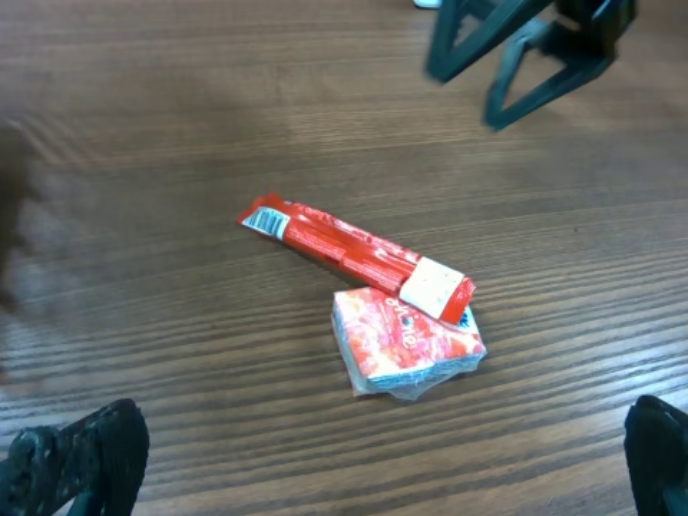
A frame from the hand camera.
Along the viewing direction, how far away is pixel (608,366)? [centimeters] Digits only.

27.1

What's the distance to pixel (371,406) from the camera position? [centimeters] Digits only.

24.7

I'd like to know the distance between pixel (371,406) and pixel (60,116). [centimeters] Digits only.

28.7

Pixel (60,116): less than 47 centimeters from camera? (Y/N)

Y

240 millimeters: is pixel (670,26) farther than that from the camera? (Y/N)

Y

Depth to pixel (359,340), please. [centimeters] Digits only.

23.8

